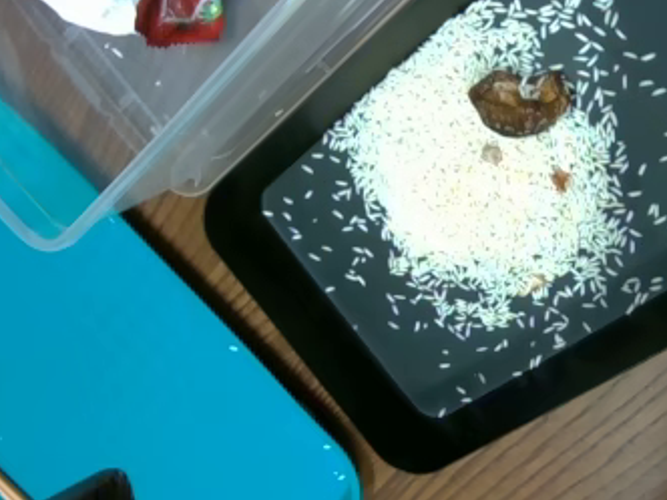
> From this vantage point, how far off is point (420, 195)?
about 335 millimeters
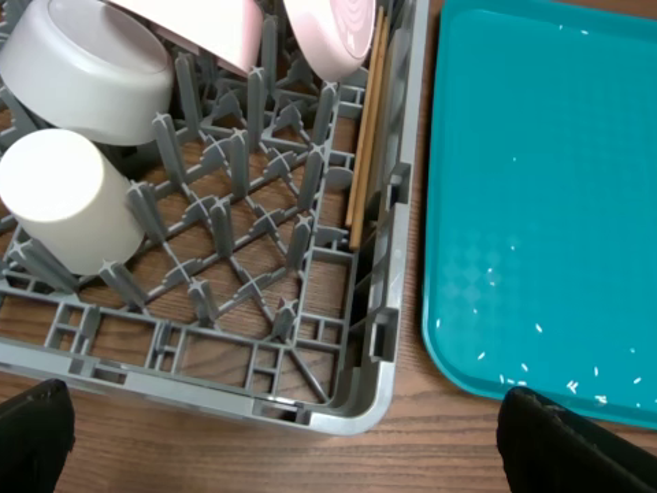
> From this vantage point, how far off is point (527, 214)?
about 401 millimeters
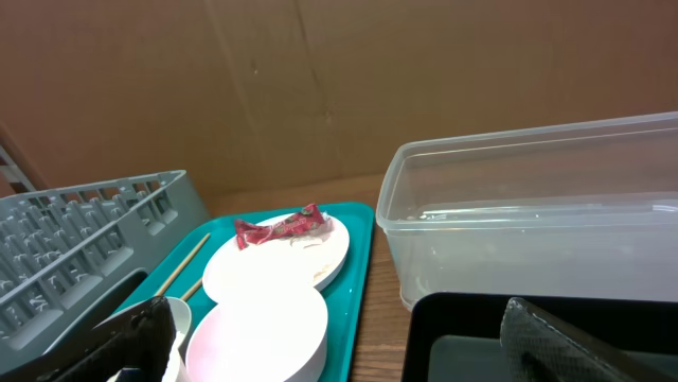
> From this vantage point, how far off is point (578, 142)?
about 371 millimeters
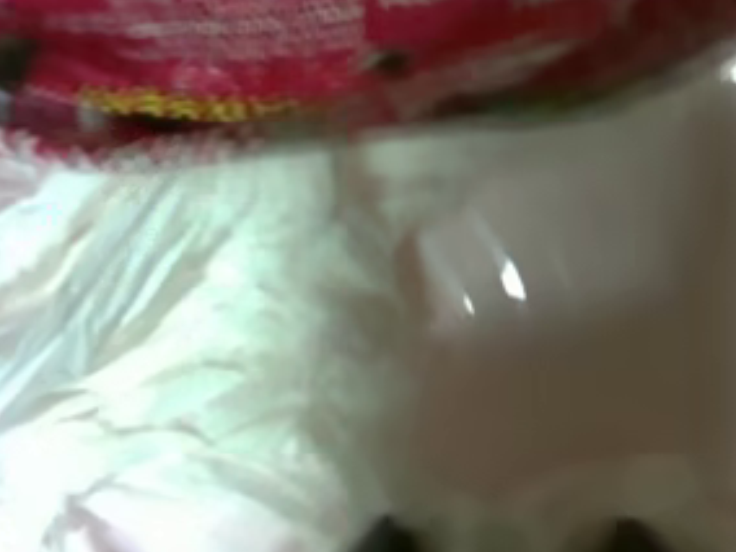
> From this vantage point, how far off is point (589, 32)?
about 90 millimeters
